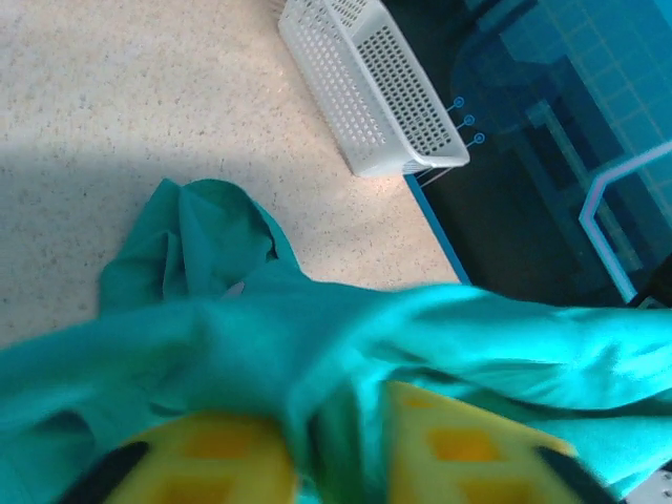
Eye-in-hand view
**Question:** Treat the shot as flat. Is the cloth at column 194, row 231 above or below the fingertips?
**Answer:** In the shot, the cloth at column 194, row 231 is above the fingertips.

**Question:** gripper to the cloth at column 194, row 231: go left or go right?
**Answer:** The cloth? left.

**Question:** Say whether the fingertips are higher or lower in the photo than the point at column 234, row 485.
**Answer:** In the photo, the fingertips appear higher than the point at column 234, row 485.

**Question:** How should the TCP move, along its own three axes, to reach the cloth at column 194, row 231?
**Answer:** It's 11.4 cm left, 5.6 cm down and 21.6 cm forward in the gripper's frame.

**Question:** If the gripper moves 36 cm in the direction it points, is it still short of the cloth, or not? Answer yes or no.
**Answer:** No

